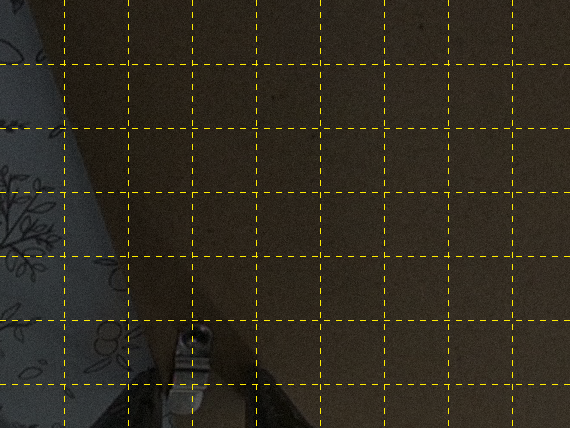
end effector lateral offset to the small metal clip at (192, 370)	0.2 centimetres to the left.
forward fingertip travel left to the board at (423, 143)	2.3 centimetres.
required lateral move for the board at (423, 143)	Right.
